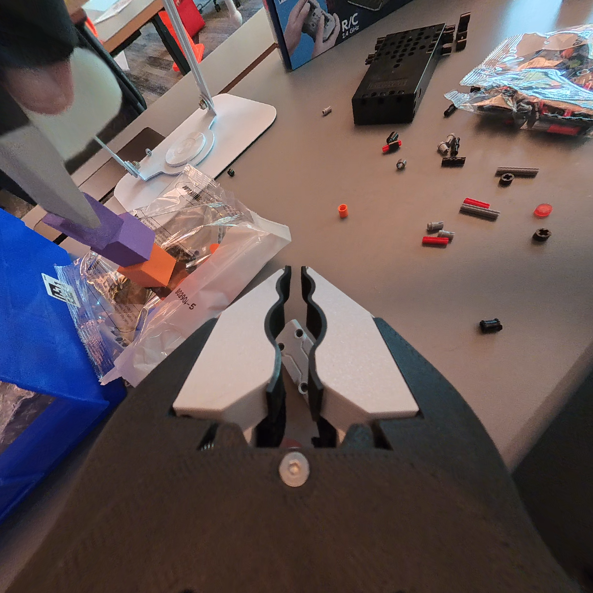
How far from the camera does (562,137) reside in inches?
6.98

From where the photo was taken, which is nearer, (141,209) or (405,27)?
(141,209)

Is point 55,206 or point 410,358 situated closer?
point 410,358

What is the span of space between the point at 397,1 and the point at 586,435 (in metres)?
0.48

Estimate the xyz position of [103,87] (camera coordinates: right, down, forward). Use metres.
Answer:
(-0.086, -0.093, 0.111)

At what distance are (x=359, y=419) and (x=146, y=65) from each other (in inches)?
181.76

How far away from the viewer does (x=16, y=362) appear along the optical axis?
0.468 feet

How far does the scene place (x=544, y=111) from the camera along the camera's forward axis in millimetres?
179

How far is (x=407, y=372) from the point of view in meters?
0.07

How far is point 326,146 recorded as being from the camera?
0.26 meters

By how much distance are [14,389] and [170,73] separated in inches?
146.31

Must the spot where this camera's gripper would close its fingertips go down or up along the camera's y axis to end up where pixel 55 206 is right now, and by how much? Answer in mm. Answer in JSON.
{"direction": "up", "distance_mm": 28}

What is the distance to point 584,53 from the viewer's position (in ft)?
0.60

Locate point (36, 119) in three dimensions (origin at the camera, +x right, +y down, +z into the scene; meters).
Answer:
(-0.102, -0.069, 0.097)

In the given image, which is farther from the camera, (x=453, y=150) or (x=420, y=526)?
(x=453, y=150)

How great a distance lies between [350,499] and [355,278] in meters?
0.15

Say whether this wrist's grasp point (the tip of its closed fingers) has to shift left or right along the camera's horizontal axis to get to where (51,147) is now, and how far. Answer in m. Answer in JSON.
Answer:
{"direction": "left", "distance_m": 0.101}

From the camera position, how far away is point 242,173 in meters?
0.29

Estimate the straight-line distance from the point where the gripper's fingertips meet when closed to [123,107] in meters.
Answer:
1.44

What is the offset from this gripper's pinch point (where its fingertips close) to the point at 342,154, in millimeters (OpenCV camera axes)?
(45, -124, 93)

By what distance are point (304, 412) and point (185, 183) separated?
26.4cm

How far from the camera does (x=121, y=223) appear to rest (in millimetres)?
166

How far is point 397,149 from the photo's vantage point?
22.5 cm

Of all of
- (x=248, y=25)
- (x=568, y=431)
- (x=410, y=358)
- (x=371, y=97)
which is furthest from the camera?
(x=248, y=25)

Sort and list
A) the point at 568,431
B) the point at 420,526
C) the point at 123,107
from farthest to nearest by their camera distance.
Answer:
1. the point at 123,107
2. the point at 568,431
3. the point at 420,526

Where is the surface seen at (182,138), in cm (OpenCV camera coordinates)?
(-15.7, -21.8, 34.4)

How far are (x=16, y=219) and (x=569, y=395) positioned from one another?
19.86 inches
